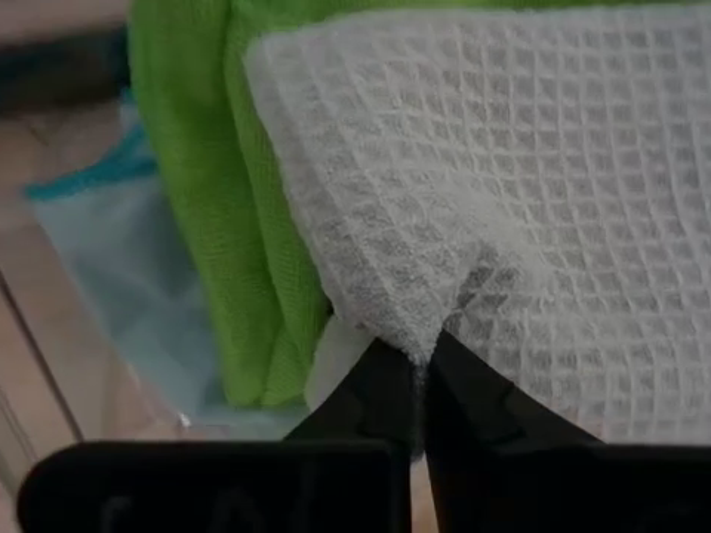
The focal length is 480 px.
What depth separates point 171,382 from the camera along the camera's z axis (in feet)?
0.594

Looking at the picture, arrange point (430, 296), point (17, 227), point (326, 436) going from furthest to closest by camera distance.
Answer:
point (17, 227) → point (430, 296) → point (326, 436)

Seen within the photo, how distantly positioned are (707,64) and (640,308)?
0.074 meters

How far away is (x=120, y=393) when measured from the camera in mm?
195

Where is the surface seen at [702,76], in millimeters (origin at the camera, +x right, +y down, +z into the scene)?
(101, -55, 135)

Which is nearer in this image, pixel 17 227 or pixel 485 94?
pixel 485 94

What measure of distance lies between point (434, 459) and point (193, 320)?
117 mm

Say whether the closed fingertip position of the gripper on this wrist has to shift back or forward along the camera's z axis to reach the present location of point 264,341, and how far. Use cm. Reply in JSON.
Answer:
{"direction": "forward", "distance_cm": 4.8}

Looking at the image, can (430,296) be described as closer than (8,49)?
Yes

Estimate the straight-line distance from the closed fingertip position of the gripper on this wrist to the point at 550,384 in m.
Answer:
0.033

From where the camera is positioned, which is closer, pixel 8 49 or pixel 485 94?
pixel 485 94

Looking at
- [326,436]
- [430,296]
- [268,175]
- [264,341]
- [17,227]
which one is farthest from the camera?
[17,227]

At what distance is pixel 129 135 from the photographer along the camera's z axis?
159mm

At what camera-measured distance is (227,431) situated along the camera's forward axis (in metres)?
0.187

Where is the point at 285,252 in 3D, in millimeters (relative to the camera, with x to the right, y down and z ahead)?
(-18, -4, 125)

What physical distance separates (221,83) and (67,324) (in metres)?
0.121

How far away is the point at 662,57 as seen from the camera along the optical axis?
132 millimetres

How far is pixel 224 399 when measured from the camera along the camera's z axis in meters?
0.182

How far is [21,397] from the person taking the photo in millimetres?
183

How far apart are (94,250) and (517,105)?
0.448ft

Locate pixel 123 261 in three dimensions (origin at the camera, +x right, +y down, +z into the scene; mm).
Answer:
(-76, -2, 161)

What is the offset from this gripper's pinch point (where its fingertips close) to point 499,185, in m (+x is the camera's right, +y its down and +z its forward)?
(0.023, -0.041, 0.013)

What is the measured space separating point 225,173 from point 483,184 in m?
0.071

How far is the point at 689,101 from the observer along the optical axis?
0.135 metres

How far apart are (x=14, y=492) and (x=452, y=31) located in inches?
8.64

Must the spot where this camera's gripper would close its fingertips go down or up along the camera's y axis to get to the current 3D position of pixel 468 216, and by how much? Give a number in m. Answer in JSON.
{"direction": "up", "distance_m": 0.031}

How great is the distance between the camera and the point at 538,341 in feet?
0.369
